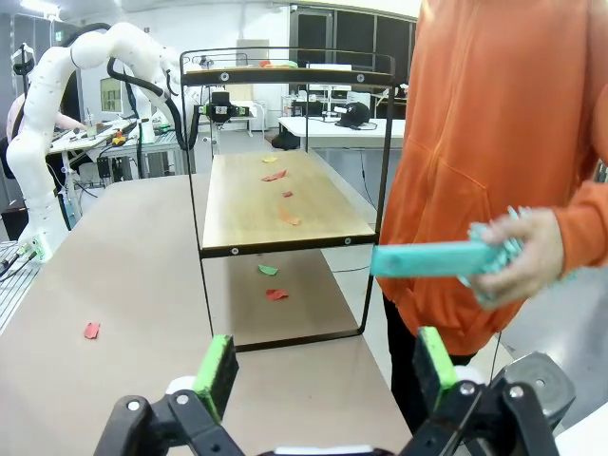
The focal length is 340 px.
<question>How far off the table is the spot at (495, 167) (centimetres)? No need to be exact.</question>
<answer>22 centimeters</answer>
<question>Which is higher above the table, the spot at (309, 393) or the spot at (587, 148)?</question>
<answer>the spot at (587, 148)</answer>
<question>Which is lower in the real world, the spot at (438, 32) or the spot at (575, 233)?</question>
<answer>the spot at (575, 233)</answer>
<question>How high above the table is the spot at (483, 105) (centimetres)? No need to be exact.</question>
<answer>31 centimeters</answer>
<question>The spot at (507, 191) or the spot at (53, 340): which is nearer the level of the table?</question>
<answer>the spot at (53, 340)</answer>
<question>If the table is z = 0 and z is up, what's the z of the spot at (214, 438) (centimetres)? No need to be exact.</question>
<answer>25 centimeters</answer>
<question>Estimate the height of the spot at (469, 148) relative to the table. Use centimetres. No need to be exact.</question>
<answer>24 centimeters</answer>
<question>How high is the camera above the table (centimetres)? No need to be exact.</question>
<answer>34 centimeters</answer>
